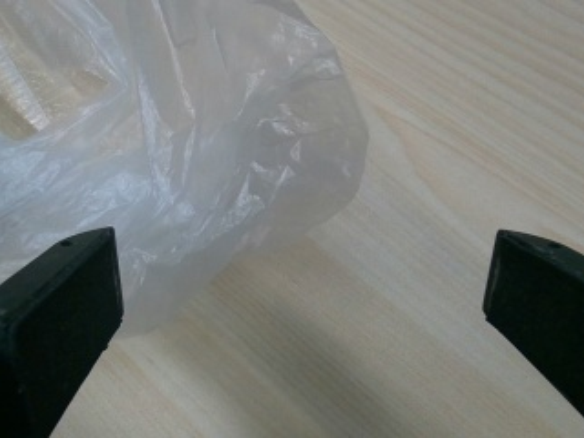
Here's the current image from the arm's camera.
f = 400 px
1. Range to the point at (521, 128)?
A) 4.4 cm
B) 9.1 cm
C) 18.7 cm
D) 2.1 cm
C
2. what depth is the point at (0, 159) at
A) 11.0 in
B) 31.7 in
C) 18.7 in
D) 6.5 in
D
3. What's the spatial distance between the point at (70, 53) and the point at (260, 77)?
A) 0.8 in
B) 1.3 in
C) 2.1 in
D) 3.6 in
D
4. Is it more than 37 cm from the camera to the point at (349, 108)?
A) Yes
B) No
B
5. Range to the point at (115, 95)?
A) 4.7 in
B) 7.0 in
B
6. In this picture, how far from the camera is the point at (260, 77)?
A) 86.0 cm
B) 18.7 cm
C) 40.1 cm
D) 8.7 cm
B
